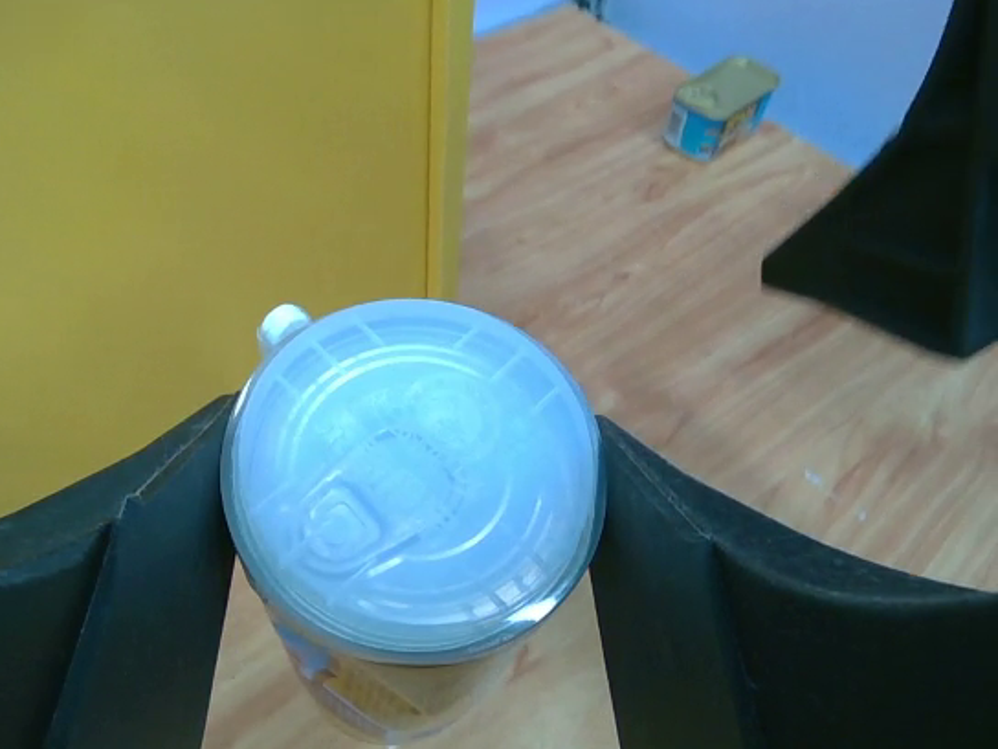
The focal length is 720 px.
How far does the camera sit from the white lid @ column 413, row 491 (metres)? Roughly 0.114 metres from the viewpoint.
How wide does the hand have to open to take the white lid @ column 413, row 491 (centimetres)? My estimate is 6.1 centimetres.
